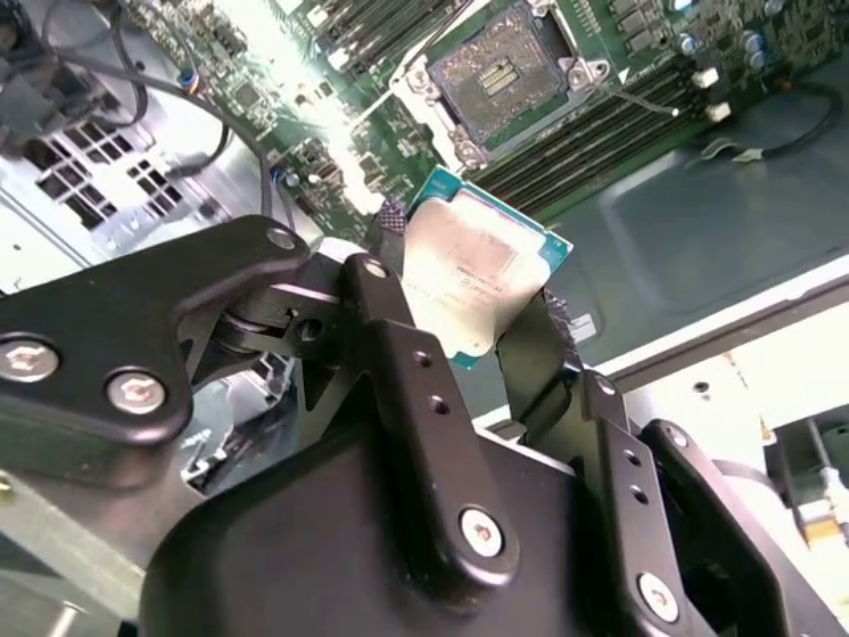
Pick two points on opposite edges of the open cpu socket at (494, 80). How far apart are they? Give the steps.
Actual size ≈ 8.6 cm
Endpoints: (428, 128), (568, 28)
Size in the image = sqrt((568 - 428)^2 + (128 - 28)^2) = 172 px
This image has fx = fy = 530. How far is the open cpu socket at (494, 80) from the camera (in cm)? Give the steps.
Distance = focal length * actual size / size in the image = 530 * 8.6 / 172 = 26.5 cm
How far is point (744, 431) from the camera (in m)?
0.371
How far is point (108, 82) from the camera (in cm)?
31.2
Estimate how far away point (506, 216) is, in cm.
14.0
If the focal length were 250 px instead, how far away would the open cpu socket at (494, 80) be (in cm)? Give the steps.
Distance = focal length * actual size / size in the image = 250 * 8.6 / 172 = 12.5 cm
